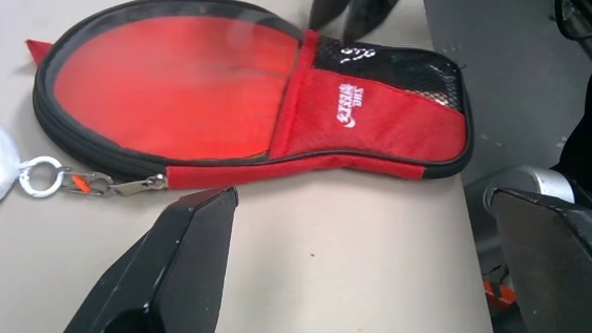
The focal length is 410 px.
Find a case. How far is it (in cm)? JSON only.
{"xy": [207, 84], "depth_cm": 26.6}
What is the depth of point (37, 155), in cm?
23.0
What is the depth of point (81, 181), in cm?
21.7
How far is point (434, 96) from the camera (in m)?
0.272
